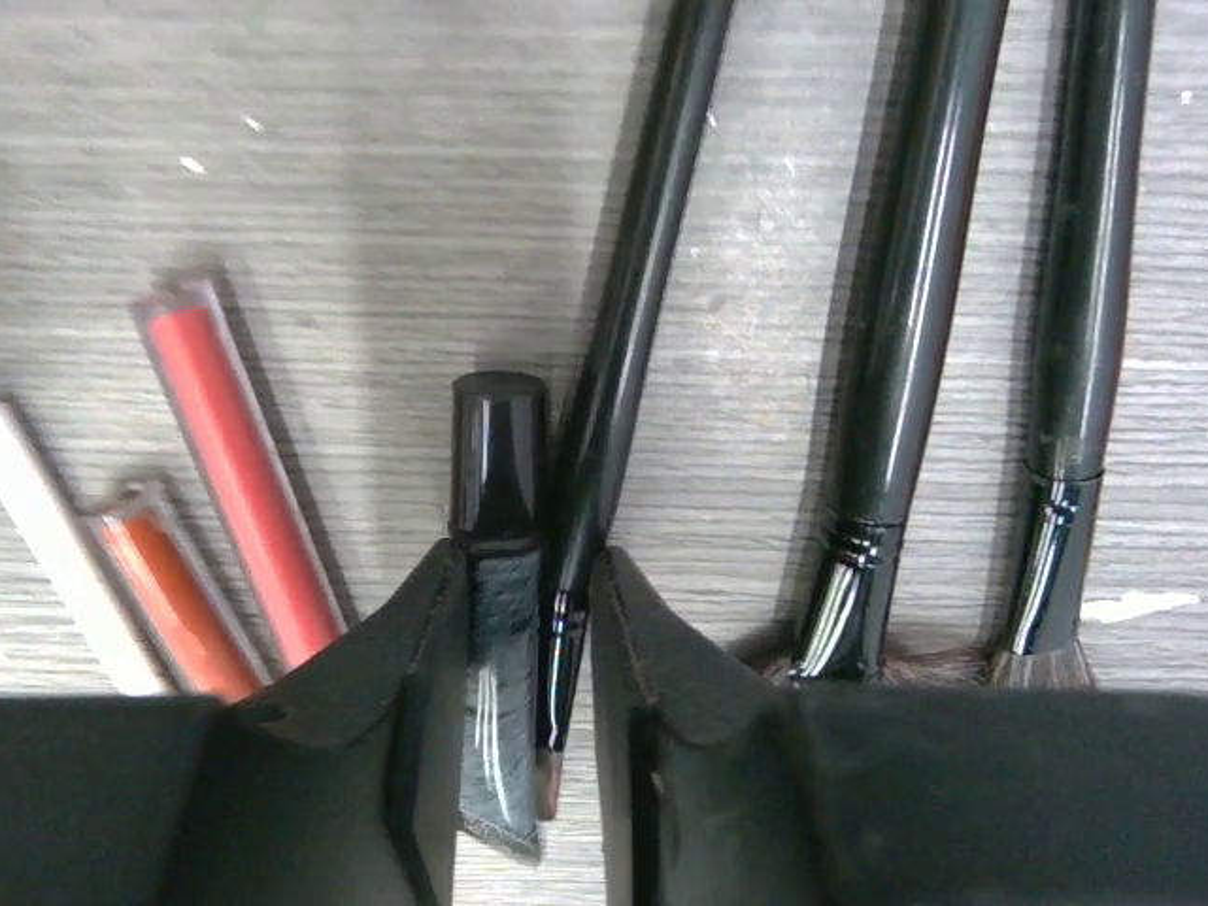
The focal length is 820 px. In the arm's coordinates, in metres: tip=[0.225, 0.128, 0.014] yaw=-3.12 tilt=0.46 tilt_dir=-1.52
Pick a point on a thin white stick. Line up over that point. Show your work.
Thin white stick: pixel (2, 448)
Spot straight below the gripper: (528, 562)
Gap right in the image: about -0.092 m
Gap up in the image: about 0.023 m
Image right, in the arm's axes = (cos(yaw), sin(yaw)) = (cos(-3.12), sin(-3.12)) = (-1.000, -0.022)
Image up, in the arm's axes = (-sin(yaw), cos(yaw)) = (0.022, -1.000)
Move = gap right * image right + gap up * image up = -0.092 * (-1.000, -0.022) + 0.023 * (0.022, -1.000) = (0.093, -0.021) m
New position = tip + move = (0.225, 0.128) + (0.093, -0.021) = (0.318, 0.107) m
Length of the move = sqrt(0.093^2 + (-0.021)^2) = 0.095 m
Lined up before the move (within 0.02 m)? 0.095 >= 0.02, so no
